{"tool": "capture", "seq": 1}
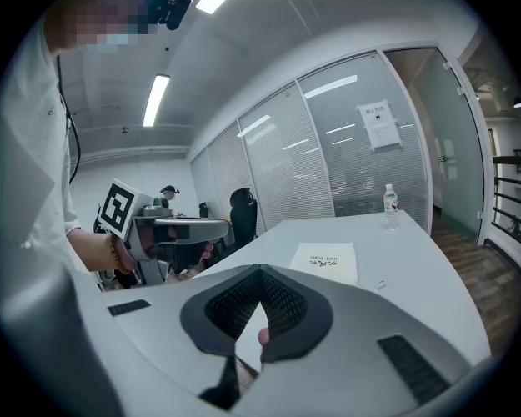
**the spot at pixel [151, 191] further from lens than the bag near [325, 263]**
yes

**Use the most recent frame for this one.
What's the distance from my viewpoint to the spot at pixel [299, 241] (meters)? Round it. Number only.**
0.7

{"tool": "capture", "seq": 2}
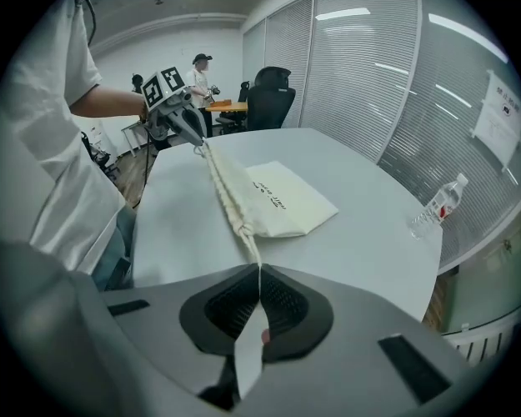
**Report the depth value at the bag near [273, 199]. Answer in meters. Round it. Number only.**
0.3

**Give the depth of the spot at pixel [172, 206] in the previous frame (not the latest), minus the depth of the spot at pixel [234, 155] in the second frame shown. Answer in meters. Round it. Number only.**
2.4

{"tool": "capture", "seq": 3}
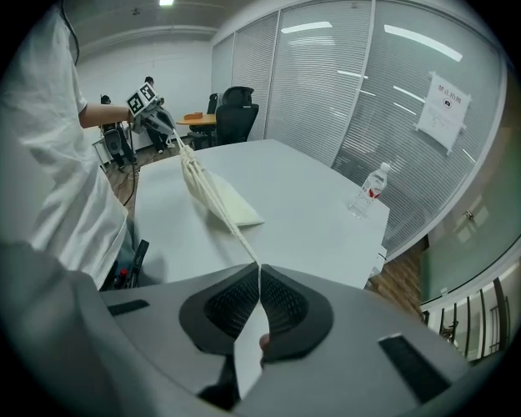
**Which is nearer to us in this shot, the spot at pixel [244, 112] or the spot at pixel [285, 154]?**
spot at pixel [285, 154]

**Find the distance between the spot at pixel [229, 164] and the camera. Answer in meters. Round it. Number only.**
0.6

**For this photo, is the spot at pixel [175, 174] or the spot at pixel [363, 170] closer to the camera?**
spot at pixel [175, 174]

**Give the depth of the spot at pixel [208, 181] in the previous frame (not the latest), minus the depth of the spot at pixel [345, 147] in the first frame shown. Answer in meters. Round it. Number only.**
-0.7

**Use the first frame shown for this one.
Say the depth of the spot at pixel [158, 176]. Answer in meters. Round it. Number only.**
2.7

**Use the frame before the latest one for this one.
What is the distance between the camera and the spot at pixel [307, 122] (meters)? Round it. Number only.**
1.3

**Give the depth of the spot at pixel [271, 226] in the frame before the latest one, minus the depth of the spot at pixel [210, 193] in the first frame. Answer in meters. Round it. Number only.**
-2.6

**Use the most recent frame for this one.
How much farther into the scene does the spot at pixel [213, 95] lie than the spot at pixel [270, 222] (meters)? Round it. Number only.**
1.7

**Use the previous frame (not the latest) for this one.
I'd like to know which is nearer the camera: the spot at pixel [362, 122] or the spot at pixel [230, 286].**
spot at pixel [230, 286]

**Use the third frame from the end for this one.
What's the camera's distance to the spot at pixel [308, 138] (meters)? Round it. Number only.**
1.3

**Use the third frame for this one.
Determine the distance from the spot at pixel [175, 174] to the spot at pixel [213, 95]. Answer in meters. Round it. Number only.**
2.9

